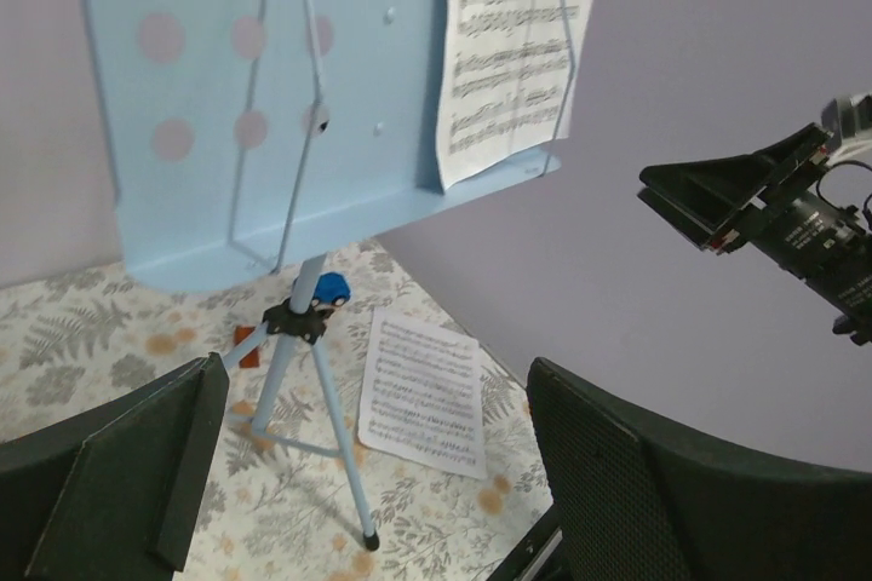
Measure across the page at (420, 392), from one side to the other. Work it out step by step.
Actual span ≈ 20.8 cm
Edges: (363, 383), (481, 402)
Apparent span = √((481 − 363)² + (402 − 383)²) = 120 px
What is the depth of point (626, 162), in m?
0.781
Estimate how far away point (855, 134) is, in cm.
40.1
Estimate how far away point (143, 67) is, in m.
0.210
